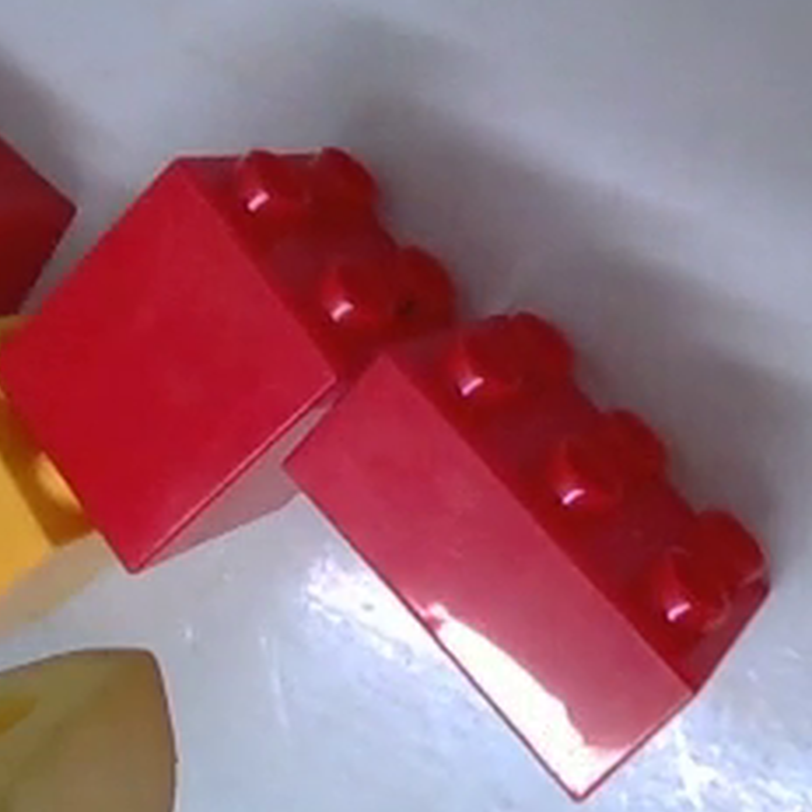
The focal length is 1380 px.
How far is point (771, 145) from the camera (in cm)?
16.1
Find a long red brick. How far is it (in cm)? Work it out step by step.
Position in the image: (551, 547)
Edge pixels: (382, 358), (690, 697)
Apparent size = √((690 − 382)² + (697 − 358)²) = 458 px
Real size ≈ 4.7 cm
Distance from the camera = focal length × real size ÷ apparent size = 1380 × 4.7 ÷ 458 = 14.2 cm
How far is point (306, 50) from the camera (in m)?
0.182
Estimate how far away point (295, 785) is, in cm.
19.0
